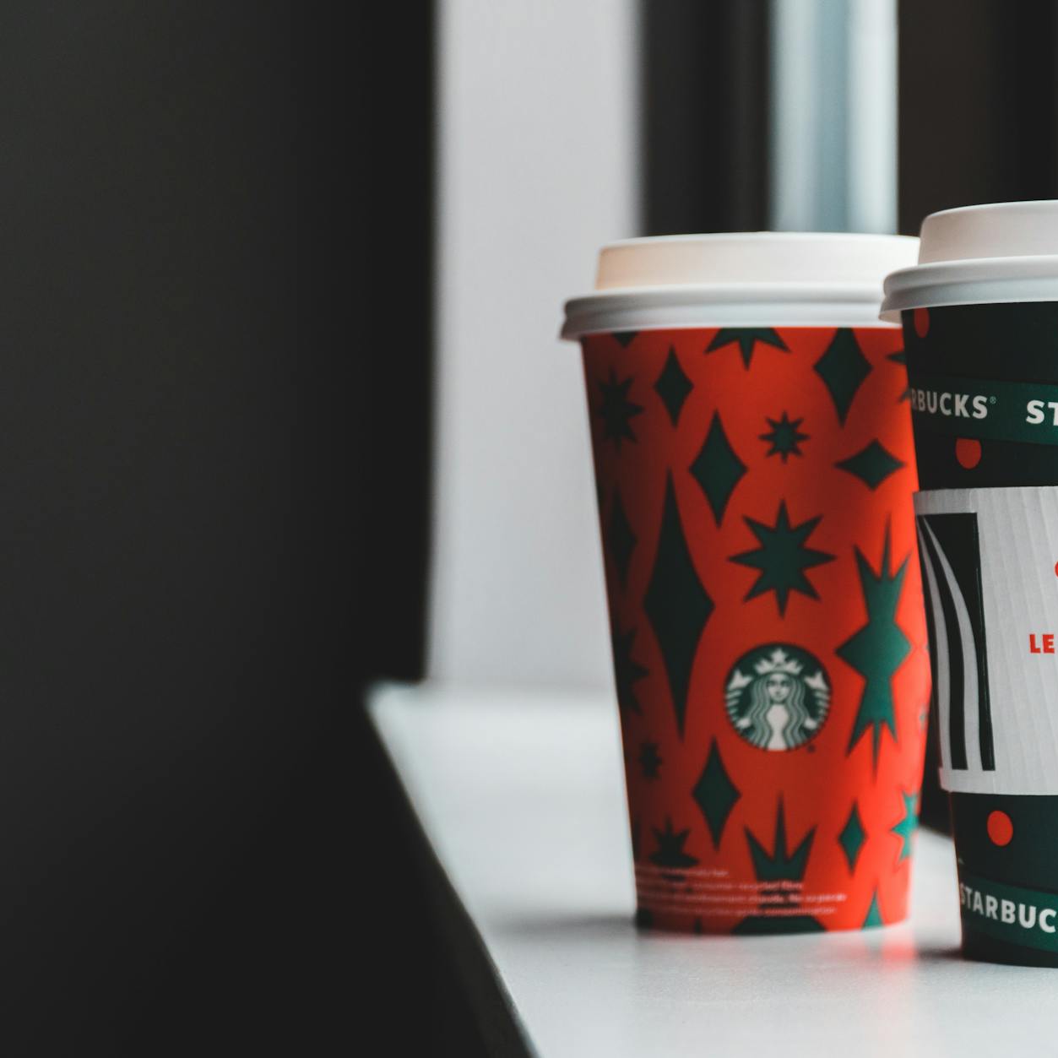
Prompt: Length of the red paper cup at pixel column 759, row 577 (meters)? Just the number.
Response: 0.155

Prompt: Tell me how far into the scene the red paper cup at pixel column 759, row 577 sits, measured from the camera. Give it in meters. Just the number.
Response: 0.540

